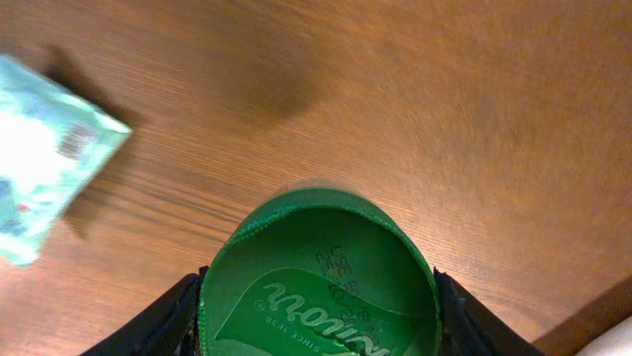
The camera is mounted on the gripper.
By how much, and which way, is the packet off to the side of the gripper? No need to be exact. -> That's 165 millimetres left.
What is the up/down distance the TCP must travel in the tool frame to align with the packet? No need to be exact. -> 8 millimetres up in the tool frame.
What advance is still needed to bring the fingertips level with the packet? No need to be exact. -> Still 127 millimetres.
